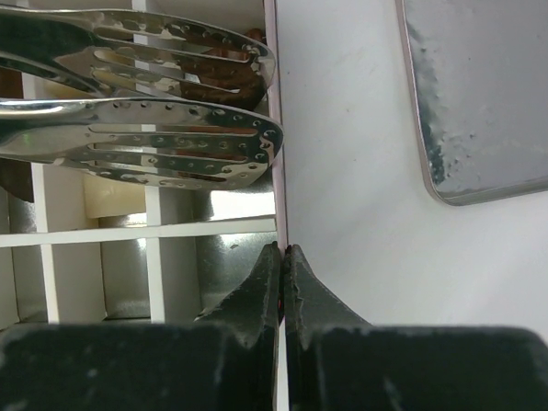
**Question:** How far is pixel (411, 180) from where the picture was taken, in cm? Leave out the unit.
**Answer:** 26.6

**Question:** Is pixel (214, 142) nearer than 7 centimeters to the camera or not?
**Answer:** No

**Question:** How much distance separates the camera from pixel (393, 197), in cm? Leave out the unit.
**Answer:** 26.3

